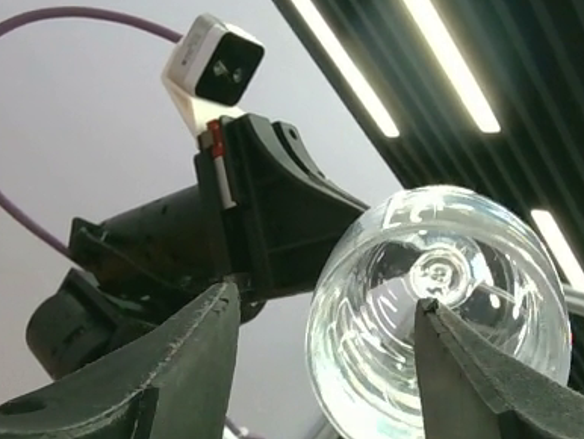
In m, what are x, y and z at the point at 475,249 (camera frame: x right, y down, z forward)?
(0.049, 0.008, 0.155)

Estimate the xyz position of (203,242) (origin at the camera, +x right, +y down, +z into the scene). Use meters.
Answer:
(-0.050, 0.014, 0.341)

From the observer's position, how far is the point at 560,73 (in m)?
2.240

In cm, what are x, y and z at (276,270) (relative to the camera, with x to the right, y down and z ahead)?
(-0.8, 2.7, 31.2)

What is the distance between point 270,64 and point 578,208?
2281mm

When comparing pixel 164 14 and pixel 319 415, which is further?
pixel 319 415

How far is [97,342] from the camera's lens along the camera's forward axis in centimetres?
35.6

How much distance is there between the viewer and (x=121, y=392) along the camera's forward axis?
3.21 inches

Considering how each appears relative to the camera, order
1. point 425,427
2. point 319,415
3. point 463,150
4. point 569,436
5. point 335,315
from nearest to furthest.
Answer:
point 569,436 < point 425,427 < point 335,315 < point 319,415 < point 463,150

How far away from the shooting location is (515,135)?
2.652 meters

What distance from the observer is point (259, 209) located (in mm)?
315

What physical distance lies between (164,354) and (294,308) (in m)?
0.865

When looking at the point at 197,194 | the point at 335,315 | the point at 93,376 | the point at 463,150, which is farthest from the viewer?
the point at 463,150

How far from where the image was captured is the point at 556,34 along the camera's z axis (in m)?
2.014

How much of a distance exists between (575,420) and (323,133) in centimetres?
88.9

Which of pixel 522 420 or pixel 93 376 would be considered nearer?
pixel 522 420

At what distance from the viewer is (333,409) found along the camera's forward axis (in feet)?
0.479

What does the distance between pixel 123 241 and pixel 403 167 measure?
3.406 metres

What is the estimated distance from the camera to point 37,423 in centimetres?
6.3

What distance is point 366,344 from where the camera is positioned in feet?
0.518

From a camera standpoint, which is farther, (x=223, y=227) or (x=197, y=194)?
(x=197, y=194)

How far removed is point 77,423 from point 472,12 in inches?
97.31

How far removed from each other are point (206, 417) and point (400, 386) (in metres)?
0.057
